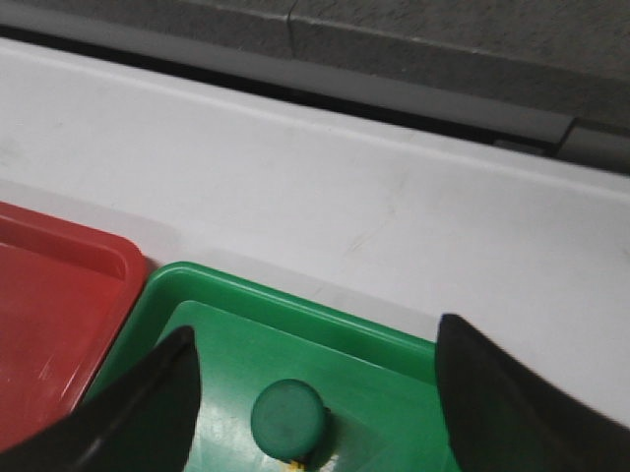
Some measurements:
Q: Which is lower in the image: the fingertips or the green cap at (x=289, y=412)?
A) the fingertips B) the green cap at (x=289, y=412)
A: B) the green cap at (x=289, y=412)
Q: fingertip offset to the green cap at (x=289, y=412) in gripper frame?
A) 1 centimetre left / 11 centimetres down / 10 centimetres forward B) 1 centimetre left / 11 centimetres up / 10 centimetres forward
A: A) 1 centimetre left / 11 centimetres down / 10 centimetres forward
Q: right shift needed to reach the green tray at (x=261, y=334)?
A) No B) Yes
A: A) No
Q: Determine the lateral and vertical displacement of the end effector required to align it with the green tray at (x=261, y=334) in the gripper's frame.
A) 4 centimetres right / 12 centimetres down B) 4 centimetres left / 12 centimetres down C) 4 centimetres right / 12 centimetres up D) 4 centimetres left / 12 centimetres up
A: B) 4 centimetres left / 12 centimetres down
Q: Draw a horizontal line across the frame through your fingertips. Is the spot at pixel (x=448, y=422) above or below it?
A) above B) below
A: B) below
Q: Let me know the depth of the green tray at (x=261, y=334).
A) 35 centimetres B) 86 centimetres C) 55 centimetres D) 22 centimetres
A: A) 35 centimetres
